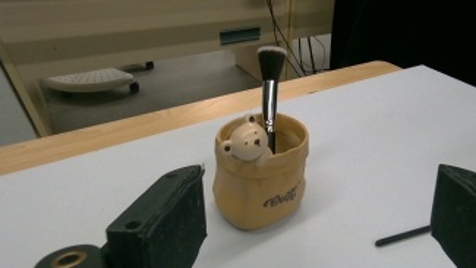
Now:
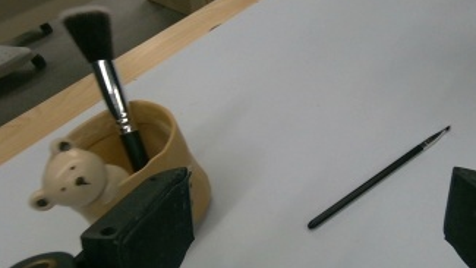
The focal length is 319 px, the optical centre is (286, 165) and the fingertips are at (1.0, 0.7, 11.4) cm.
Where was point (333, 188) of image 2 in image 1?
[400, 222]
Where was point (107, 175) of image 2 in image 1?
[266, 147]
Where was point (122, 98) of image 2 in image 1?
[274, 109]
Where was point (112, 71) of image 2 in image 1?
[275, 89]
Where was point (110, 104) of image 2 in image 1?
[265, 110]
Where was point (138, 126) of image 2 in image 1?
[275, 131]
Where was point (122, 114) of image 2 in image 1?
[270, 119]
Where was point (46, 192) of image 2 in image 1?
[233, 142]
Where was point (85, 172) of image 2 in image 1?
[260, 138]
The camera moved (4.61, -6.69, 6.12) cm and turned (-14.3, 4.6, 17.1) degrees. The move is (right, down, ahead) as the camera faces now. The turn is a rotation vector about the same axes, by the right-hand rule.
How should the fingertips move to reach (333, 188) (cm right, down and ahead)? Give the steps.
Match in image 1: (400, 222)
Lens distortion: small
With the camera's turn undone = (400, 222) rotated by (14.3, -4.6, -17.1) degrees = (372, 111)
Disparity in y = 111 - 188 = -77 px
Pixels from centre = 111 - 165 = -54 px
Depth = (focal length · move down - pixels from centre · move ahead) / disparity = (319 · (-6.69) - (-54) · 6.12) / (-77) = (-2134.11 - (-330.48)) / (-77) = -1803.63 / (-77) = 23.4 cm
Right of the camera = (x - centre x) · depth / focal length = (333 - 286) · 23.4 / 319 = 3.4 cm
Down from the camera = (y - centre y) · depth / focal length = (188 - 165) · 23.4 / 319 = 1.7 cm
Offset = (right, down, depth) - fingertips = (3.4, 1.7, 23.4) - (1.0, 0.7, 11.4) = (2.4, 1.0, 12.0) cm
Between the fingers? no
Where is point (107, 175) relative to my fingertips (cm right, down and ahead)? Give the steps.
Match in image 1: (266, 147)
Lens distortion: small
With the camera's turn undone = (266, 147) rotated by (14.3, -4.6, -17.1) degrees = (222, 76)
Disparity in x = 222 - 107 = 115 px
Pixels from centre = 222 - 286 = -64 px
Depth = (focal length · move right - pixels from centre · move ahead) / disparity = (319 · 4.61 - (-64) · 6.12) / 115 = (1470.59 - (-391.68)) / 115 = 1862.27 / 115 = 16.2 cm
Right of the camera = (x - centre x) · depth / focal length = (107 - 286) · 16.2 / 319 = -9.1 cm
Down from the camera = (y - centre y) · depth / focal length = (175 - 165) · 16.2 / 319 = 0.5 cm
Offset = (right, down, depth) - fingertips = (-9.1, 0.5, 16.2) - (1.0, 0.7, 11.4) = (-10.1, -0.2, 4.8) cm
Between the fingers? no
